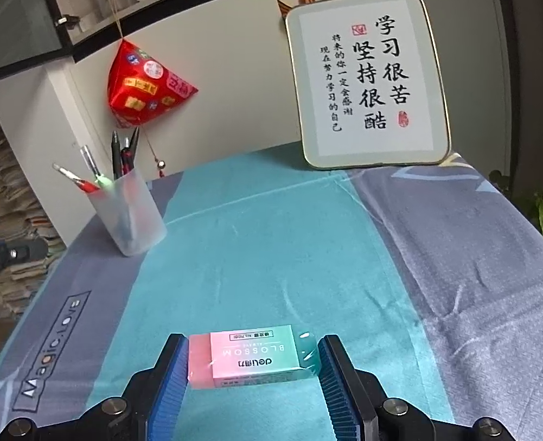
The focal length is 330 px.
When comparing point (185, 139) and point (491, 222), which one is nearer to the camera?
point (491, 222)

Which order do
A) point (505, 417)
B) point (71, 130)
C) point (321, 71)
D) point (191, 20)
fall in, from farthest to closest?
1. point (71, 130)
2. point (191, 20)
3. point (321, 71)
4. point (505, 417)

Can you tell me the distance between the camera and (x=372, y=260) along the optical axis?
26.5cm

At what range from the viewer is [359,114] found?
39.8 cm

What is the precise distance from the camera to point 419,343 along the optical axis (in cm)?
18.5

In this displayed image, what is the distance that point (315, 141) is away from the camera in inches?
16.79

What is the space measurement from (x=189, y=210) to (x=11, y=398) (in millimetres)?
319

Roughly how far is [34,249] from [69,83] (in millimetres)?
668

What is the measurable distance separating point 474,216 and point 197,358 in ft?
0.916

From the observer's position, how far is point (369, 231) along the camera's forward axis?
11.72 inches

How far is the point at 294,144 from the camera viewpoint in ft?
1.790

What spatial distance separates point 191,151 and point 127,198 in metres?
0.456

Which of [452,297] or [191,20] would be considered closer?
[452,297]

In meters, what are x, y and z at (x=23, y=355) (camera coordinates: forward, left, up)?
(0.262, 0.265, -0.137)

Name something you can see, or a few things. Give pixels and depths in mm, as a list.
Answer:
- pink-and-mint eraser (251, 356): 110 mm

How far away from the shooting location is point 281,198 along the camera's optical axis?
1.286 feet

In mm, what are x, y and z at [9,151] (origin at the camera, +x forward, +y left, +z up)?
(779, 792, 238)

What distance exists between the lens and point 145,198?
36.7cm
